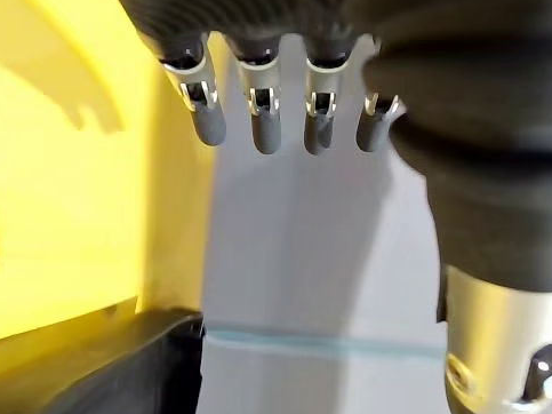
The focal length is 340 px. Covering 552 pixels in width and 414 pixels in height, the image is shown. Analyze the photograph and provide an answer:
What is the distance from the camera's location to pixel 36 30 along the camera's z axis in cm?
15.4

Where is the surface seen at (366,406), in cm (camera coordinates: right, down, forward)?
(20.0, 44.2, 71.3)

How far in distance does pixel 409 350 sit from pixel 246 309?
1.207ft

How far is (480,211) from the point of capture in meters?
0.06

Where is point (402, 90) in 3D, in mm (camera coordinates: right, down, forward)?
(23, -21, 62)

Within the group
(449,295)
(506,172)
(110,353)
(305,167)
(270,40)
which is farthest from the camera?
(305,167)

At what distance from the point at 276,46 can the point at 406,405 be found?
0.82 metres

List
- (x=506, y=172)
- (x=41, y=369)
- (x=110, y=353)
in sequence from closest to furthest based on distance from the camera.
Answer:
(x=506, y=172)
(x=41, y=369)
(x=110, y=353)

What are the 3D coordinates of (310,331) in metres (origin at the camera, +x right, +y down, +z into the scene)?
(0.073, 0.261, 0.701)

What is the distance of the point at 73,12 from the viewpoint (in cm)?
16.5

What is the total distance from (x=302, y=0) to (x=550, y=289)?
0.243 feet

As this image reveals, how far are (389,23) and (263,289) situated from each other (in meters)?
0.67

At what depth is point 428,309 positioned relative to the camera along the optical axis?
0.70 meters

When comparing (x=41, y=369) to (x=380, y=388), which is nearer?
(x=41, y=369)

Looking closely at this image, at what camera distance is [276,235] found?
68.3 centimetres

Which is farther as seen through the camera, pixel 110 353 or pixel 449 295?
pixel 110 353

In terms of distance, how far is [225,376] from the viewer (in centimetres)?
70.8

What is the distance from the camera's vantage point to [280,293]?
694 mm

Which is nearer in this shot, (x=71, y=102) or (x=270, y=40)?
(x=270, y=40)

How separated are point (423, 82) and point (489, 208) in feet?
0.08

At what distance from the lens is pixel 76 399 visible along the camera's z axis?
0.486ft

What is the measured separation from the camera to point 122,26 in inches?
7.41

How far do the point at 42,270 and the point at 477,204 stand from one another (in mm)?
163
